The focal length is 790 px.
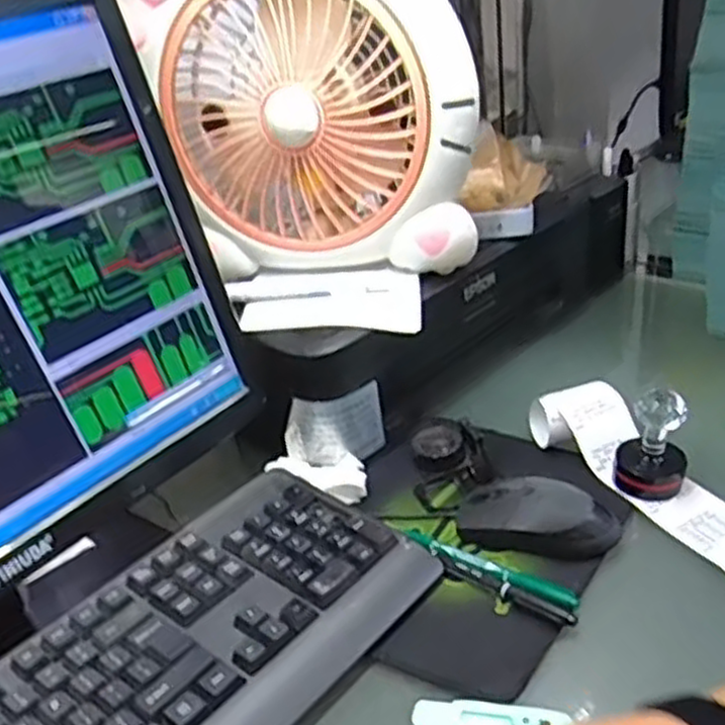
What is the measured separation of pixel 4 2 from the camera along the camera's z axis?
1.622ft

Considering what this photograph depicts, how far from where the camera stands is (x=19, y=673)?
45.2 centimetres

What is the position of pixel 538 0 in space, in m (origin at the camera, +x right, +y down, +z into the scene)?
(0.415, -0.822, 1.919)

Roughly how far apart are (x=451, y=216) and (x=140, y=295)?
0.246 metres

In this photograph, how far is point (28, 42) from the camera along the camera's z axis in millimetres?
497

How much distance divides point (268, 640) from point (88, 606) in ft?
0.384

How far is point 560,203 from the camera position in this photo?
0.810 metres

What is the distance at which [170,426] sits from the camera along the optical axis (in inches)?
22.52

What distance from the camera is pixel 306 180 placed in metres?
0.646

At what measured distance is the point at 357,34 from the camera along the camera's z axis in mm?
599

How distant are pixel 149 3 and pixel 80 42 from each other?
0.111 meters

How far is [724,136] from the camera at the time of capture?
78.9cm

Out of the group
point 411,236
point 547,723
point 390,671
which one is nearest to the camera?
point 547,723

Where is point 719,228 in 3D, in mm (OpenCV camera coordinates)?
(341, -126, 744)

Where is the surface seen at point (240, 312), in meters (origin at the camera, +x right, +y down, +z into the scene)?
(-0.094, -0.036, 0.649)

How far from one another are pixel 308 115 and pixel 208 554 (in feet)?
1.054

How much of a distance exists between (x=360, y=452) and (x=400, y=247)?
0.553 feet

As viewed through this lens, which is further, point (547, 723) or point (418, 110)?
point (418, 110)

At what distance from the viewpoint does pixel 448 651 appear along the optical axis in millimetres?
470

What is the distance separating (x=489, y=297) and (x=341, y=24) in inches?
9.82

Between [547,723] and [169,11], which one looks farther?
[169,11]

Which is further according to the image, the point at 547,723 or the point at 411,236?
the point at 411,236

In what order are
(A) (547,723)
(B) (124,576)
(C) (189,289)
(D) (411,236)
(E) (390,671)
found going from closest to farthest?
(A) (547,723) < (E) (390,671) < (B) (124,576) < (C) (189,289) < (D) (411,236)
